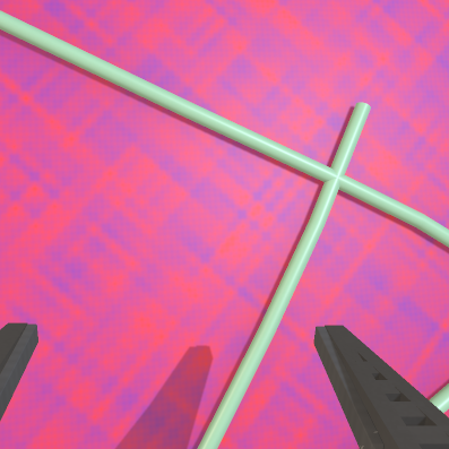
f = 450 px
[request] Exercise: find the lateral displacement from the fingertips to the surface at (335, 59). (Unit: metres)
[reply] 0.058 metres to the right
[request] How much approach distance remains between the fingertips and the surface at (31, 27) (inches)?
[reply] 2.7 inches
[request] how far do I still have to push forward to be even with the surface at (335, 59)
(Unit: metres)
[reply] 0.085 metres
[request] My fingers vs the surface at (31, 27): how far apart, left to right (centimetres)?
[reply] 4.7 centimetres to the left
